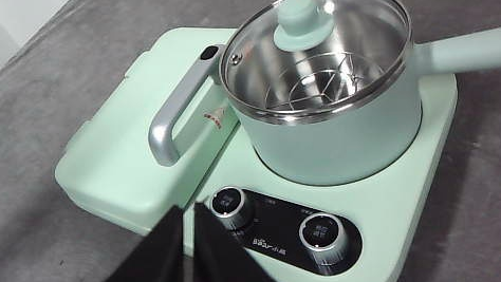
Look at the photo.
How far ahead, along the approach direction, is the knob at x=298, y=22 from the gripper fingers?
26.2 centimetres

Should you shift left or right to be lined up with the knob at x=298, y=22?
Right

